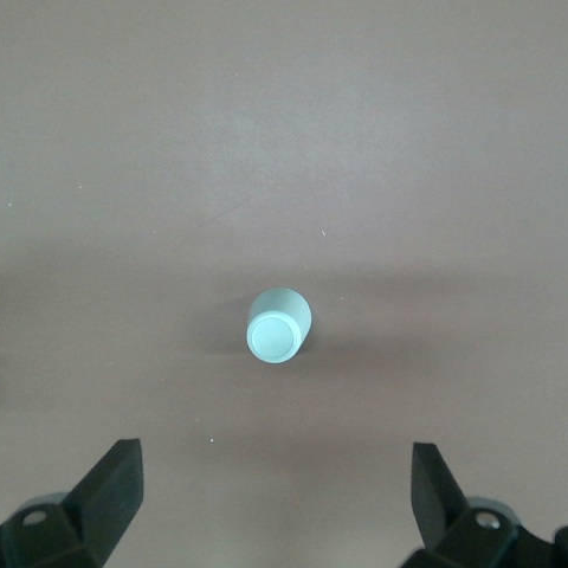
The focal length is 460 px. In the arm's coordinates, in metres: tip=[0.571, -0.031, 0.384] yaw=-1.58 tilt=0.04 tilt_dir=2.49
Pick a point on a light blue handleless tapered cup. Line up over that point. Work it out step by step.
Light blue handleless tapered cup: pixel (281, 312)
Spot straight below the gripper: (307, 287)
Error right in the picture ≈ -0.025 m
Error up in the picture ≈ -0.013 m
Picture right, in the arm's axes = (cos(yaw), sin(yaw)) = (cos(-1.58), sin(-1.58)) = (-0.009, -1.000)
Picture up, in the arm's axes = (-sin(yaw), cos(yaw)) = (1.000, -0.009)
Move = error right × picture right + error up × picture up = -0.025 × (-0.009, -1.000) + (-0.013) × (1.000, -0.009) = (-0.013, 0.025) m
Goal = tip + move = (0.571, -0.031) + (-0.013, 0.025) = (0.558, -0.006) m
Length of the move = √((-0.013)² + 0.025²) = 0.028 m
Lined up to begin with (within 0.02 m)? 0.028 ≥ 0.02, so no
